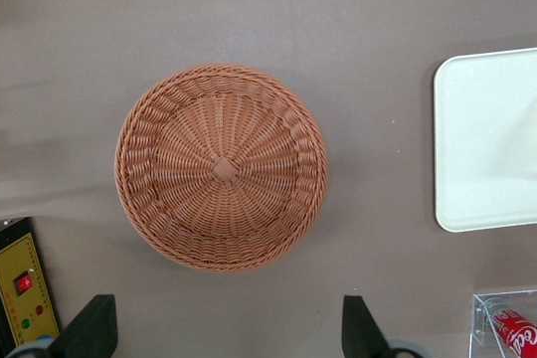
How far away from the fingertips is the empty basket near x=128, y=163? 41.9 cm.
